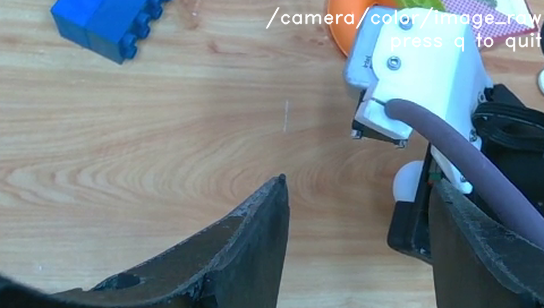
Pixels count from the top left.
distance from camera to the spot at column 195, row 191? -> 31.2 centimetres
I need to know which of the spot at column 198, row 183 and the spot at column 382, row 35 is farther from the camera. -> the spot at column 198, row 183
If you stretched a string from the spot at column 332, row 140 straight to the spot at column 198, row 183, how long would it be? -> 9.2 centimetres
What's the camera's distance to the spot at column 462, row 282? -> 9.8 centimetres
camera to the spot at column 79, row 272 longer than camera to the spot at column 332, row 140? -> no
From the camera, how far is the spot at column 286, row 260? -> 31.3 centimetres
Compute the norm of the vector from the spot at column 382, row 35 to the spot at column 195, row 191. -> 16.6 centimetres
